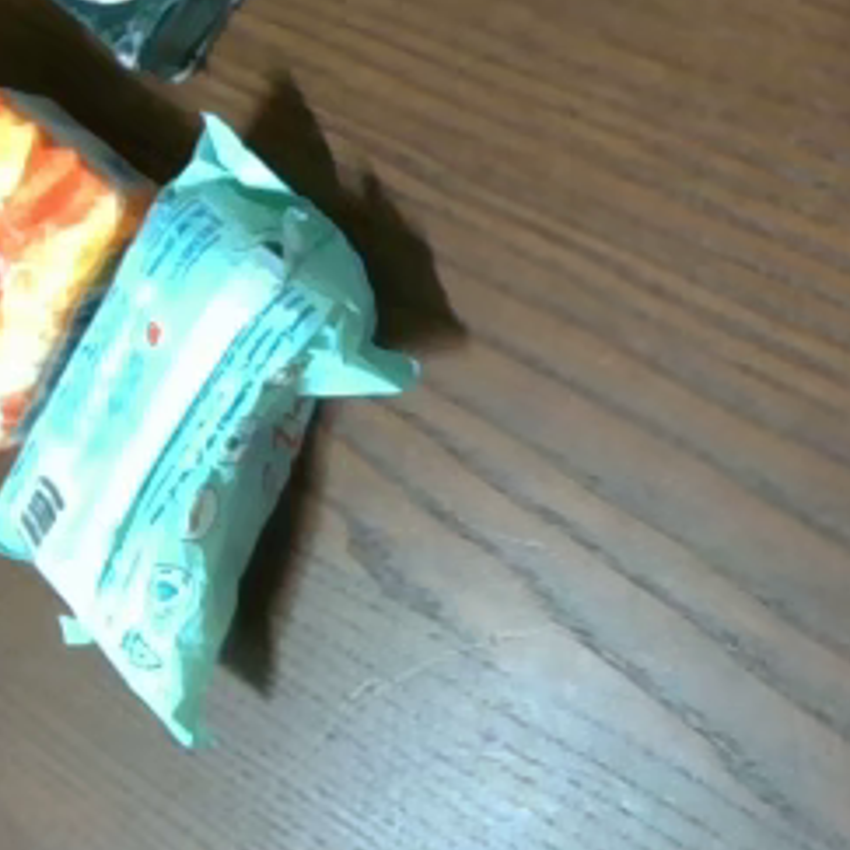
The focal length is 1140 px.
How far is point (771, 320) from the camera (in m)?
0.23
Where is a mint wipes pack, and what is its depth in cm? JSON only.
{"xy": [229, 334], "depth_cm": 23.7}
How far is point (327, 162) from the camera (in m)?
0.27
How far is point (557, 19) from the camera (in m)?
0.24
